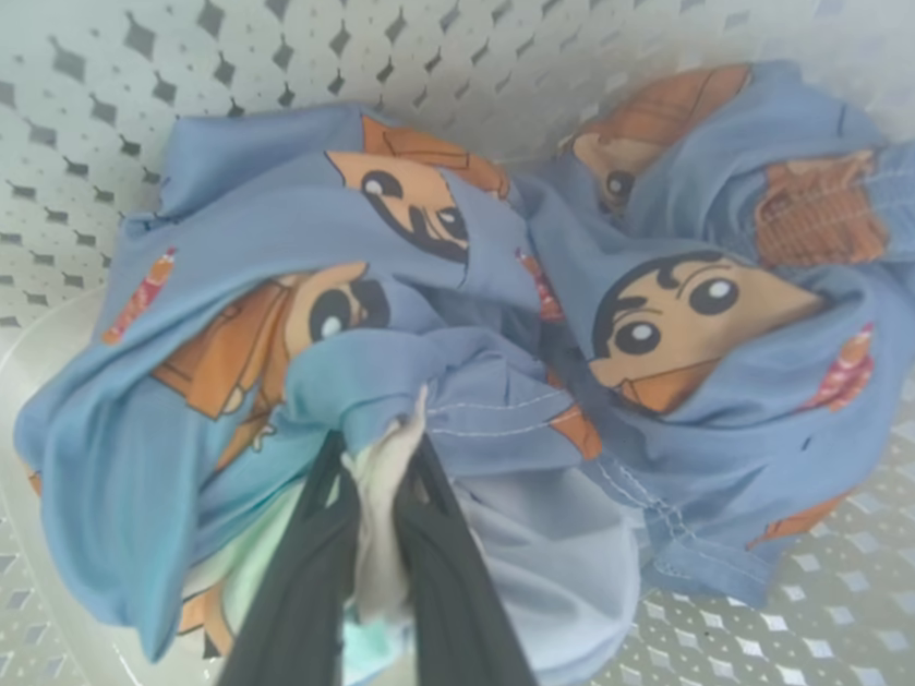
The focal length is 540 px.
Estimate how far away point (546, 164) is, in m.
0.171
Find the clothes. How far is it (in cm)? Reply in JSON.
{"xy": [677, 329], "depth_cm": 12.1}
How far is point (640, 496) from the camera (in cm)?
15.3
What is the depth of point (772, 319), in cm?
11.2
